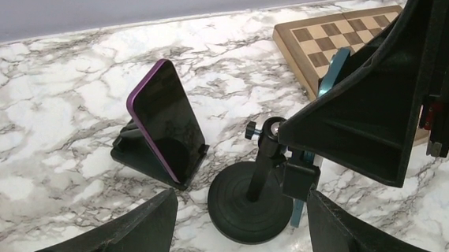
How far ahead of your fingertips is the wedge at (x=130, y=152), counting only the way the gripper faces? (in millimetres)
Estimated 190 mm.
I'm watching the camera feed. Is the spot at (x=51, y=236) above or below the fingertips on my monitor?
In the 2D image, the spot at (x=51, y=236) is below the fingertips.
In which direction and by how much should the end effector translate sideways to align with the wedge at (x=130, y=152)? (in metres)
That's 0.159 m left.
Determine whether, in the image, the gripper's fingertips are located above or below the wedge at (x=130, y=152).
The gripper's fingertips appear below the wedge at (x=130, y=152) in the image.
